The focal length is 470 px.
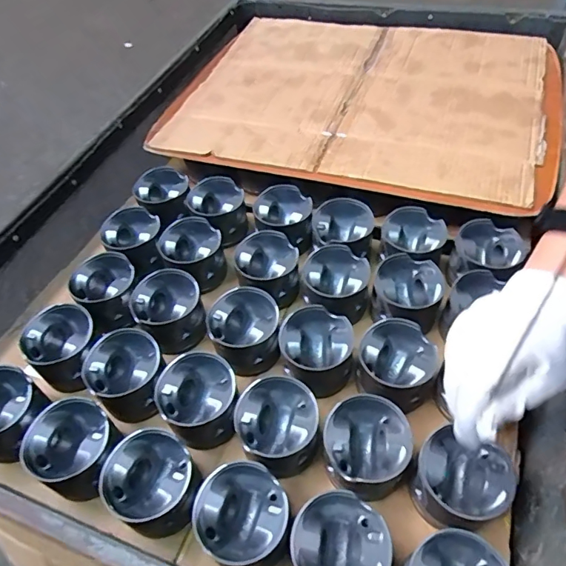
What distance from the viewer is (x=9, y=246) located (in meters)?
0.635

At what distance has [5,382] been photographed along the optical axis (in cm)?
56.0

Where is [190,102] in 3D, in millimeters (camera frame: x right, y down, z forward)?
(-176, -342, 874)

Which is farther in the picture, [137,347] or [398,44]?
[398,44]

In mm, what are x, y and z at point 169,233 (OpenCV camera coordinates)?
(-164, -71, 669)

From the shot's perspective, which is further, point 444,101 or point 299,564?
point 444,101

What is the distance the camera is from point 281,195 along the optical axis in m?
0.723

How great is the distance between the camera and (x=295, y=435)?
487mm

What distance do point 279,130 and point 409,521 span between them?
60.6cm

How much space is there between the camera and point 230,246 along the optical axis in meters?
0.738

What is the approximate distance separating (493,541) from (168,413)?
1.195 feet

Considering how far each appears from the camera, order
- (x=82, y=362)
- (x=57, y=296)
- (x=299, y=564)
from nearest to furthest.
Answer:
(x=299, y=564)
(x=82, y=362)
(x=57, y=296)

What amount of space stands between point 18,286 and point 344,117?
115.5 cm

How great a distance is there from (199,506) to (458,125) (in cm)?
66.2

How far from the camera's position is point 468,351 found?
14.29 inches

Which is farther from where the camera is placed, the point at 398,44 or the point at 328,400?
the point at 398,44

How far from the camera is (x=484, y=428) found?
0.339 m

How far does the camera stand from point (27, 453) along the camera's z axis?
49.3 cm

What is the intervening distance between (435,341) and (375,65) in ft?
1.858

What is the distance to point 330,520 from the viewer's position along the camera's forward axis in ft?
1.532

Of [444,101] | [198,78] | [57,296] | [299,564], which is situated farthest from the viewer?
[198,78]

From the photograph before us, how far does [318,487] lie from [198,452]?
143 mm

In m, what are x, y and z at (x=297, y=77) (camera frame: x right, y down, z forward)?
(0.027, -0.390, 0.877)
